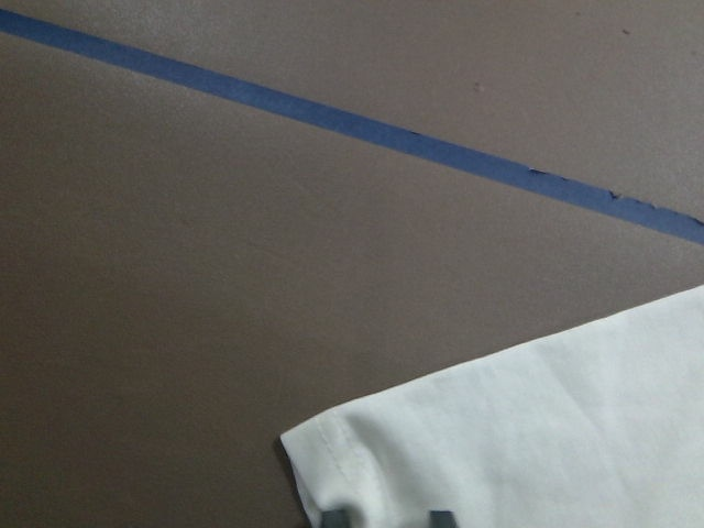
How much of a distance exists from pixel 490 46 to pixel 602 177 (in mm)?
69

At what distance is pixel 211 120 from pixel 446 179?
91mm

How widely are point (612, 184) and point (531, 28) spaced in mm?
74

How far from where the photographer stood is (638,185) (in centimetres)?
19.0

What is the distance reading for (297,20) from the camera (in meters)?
0.209

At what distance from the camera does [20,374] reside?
0.164 m

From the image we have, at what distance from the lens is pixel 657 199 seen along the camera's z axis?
189 millimetres

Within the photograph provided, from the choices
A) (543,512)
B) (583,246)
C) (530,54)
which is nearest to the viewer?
(543,512)

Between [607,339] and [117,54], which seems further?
[117,54]

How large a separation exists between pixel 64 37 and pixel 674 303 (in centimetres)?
25.1

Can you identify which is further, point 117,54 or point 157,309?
point 117,54

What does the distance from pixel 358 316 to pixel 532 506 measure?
0.260ft

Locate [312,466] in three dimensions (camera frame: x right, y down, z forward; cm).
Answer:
(-1.2, 6.1, 15.7)

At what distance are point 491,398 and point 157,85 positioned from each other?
0.168m

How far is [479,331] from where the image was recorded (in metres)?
0.172

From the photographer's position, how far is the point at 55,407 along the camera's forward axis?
0.162 m

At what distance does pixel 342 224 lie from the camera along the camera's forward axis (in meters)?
0.183

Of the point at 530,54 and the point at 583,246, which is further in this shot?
the point at 530,54

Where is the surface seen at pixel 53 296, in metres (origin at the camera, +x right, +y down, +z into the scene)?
(-0.101, 0.010, 0.172)

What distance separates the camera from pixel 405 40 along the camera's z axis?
207mm

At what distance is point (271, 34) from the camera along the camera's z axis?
0.206 m

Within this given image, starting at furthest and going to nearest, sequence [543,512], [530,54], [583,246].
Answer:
[530,54] → [583,246] → [543,512]

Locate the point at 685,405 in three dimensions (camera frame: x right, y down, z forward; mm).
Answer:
(109, 45, 167)
